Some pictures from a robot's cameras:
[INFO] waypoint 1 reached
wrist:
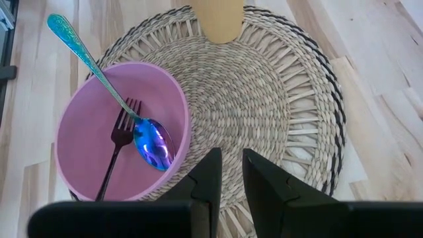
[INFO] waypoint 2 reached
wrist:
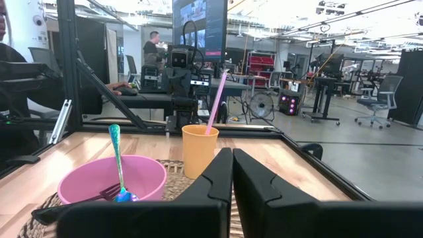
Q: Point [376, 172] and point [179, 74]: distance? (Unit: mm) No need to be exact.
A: 3182 mm
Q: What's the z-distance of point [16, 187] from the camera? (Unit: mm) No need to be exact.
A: 407 mm
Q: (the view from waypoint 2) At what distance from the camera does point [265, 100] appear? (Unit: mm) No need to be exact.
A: 5094 mm
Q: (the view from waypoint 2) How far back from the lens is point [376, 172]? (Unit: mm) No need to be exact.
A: 2713 mm
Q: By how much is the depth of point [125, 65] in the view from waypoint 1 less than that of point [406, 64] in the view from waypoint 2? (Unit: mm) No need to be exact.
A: 4791 mm
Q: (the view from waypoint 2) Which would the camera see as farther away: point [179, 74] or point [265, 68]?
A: Point [265, 68]
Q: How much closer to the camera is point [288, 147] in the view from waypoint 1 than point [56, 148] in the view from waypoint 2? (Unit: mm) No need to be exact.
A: 331 mm
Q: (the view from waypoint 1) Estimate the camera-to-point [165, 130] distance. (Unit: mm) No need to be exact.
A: 261 mm
